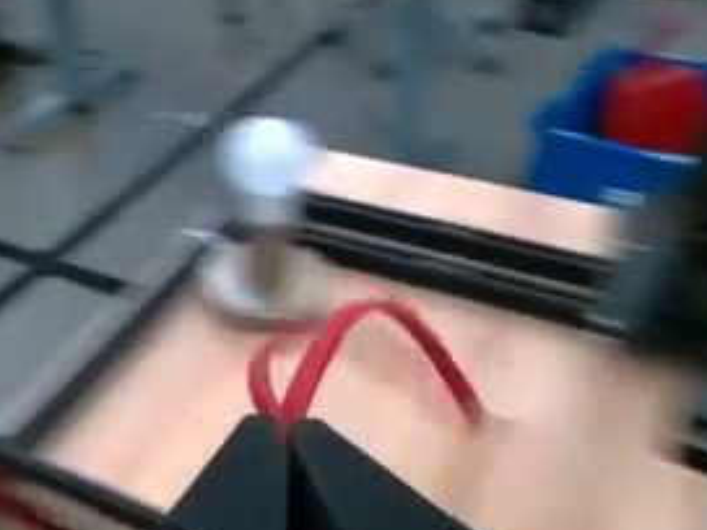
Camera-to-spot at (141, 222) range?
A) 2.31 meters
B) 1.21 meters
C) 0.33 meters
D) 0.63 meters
A)
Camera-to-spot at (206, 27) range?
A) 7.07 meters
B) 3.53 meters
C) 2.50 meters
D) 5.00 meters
B)
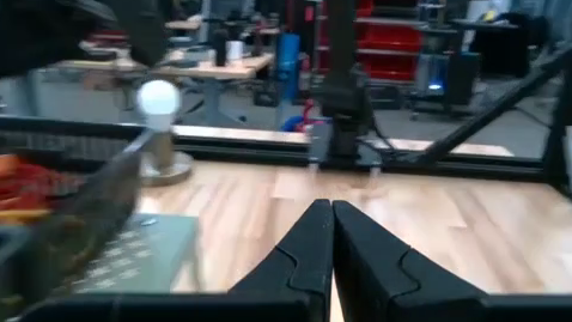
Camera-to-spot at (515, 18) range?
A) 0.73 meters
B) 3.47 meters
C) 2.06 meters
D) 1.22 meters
B)
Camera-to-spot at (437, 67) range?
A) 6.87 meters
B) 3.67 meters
B)
